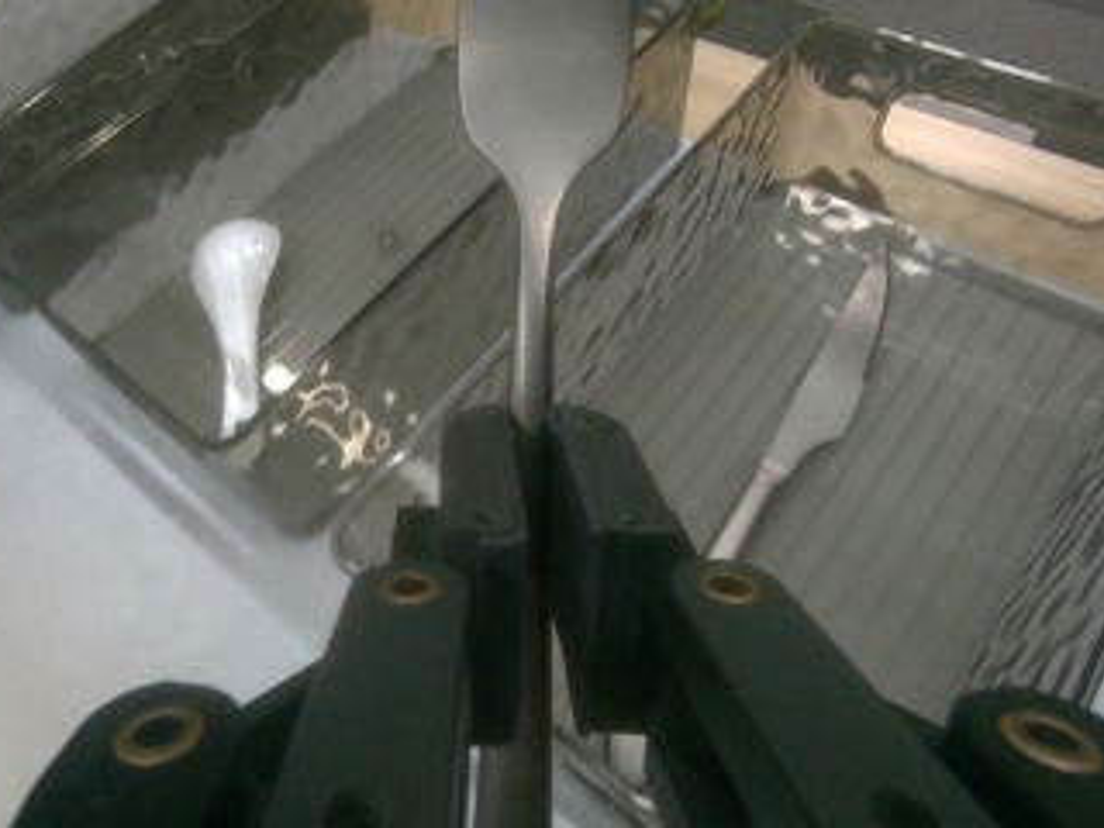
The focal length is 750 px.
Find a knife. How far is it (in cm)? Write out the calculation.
Pixel: (829, 391)
Edge pixels: (791, 400), (842, 428)
Apparent span = √((842 - 791)² + (428 - 400)²) = 58 px
True span ≈ 2.0 cm
Depth = focal length · true span / apparent span = 750 · 2.0 / 58 = 25.9 cm
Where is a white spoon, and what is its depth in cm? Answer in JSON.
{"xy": [236, 253], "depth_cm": 32.8}
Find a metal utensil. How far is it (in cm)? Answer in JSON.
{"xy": [539, 46], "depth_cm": 9.0}
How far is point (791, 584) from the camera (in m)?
0.24
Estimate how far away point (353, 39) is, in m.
0.36
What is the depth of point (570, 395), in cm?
27.1
